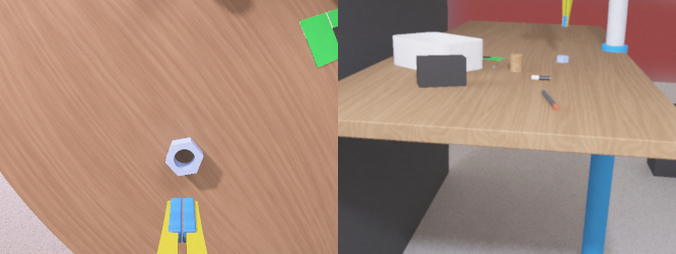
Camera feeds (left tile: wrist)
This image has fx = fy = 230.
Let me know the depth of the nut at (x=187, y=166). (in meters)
Roughly 0.223 m.
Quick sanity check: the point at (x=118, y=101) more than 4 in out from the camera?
yes
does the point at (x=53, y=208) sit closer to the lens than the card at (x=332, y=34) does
no
